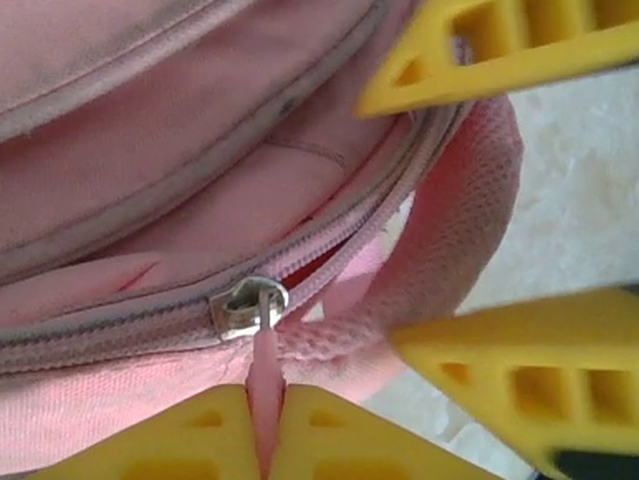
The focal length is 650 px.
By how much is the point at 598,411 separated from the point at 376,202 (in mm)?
56

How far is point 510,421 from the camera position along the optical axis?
0.430ft

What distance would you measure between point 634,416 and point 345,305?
5.8 centimetres

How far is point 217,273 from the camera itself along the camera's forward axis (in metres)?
0.12

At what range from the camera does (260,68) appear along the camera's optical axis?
0.559ft

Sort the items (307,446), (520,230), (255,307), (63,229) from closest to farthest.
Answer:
(307,446), (255,307), (63,229), (520,230)

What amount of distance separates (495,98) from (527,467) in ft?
1.05

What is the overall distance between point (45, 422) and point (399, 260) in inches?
3.23

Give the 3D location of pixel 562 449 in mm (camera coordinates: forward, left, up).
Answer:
(128, -45, -39)

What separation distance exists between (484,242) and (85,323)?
9.0 centimetres

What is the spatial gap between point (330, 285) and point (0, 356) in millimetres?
66

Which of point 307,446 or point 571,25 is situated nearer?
point 307,446

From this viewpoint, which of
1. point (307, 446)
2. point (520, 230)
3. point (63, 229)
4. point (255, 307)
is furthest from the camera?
point (520, 230)

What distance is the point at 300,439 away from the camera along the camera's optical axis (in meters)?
0.08

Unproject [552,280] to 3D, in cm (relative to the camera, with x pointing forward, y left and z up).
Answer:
(42.4, -14.4, -2.4)

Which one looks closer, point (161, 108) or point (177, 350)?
point (177, 350)

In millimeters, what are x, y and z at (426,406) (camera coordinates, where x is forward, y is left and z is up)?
(357, -55, -87)

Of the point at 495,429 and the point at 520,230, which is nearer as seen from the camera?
the point at 495,429

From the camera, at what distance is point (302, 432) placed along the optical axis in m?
0.08

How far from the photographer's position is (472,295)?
14.83 inches

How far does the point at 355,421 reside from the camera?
0.08 m

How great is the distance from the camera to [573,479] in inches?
5.07

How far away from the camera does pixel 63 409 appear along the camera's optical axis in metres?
0.12
